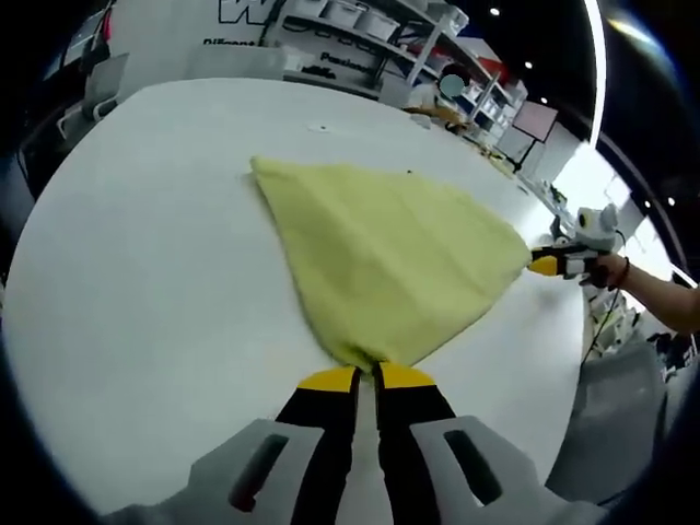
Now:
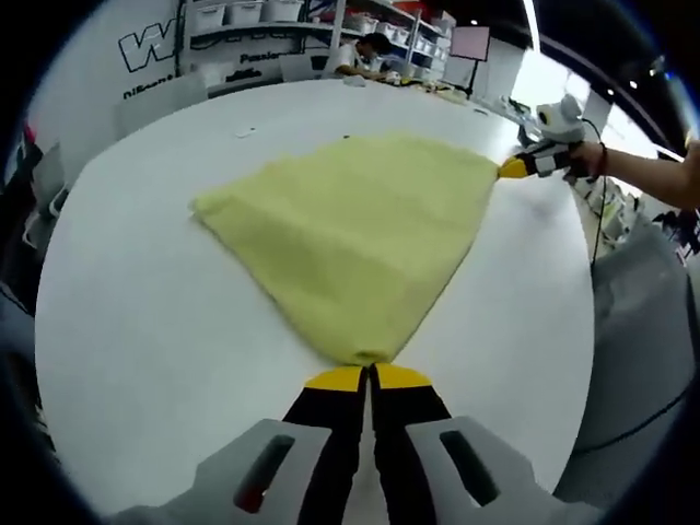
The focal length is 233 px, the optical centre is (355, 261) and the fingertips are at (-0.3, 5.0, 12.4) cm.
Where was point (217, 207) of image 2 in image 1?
[277, 175]
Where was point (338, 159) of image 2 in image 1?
[398, 188]
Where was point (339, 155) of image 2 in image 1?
[399, 186]
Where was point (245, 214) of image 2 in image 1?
[302, 197]
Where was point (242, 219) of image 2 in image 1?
[297, 199]
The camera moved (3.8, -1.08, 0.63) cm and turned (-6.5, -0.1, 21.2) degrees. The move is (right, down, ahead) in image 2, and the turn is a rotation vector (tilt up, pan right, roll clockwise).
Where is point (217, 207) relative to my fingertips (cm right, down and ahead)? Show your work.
Same point in image 1: (277, 175)
Lens distortion: too large to triangulate
Depth ~ 18.3 cm
Right of the camera ~ -12.8 cm
Down from the camera ~ -5.0 cm
Offset = (right, down, depth) - fingertips = (-12.8, -5.0, 18.3) - (-0.3, 5.0, 12.4) = (-12.5, -10.0, 5.9) cm
Between the fingers? no
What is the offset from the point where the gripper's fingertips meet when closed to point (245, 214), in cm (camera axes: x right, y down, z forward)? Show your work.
Same point in image 1: (302, 197)
Lens distortion: too large to triangulate
Depth ~ 17.9 cm
Right of the camera ~ -9.3 cm
Down from the camera ~ -4.0 cm
Offset = (right, down, depth) - fingertips = (-9.3, -4.0, 17.9) - (-0.3, 5.0, 12.4) = (-9.0, -9.0, 5.5) cm
Between the fingers? no
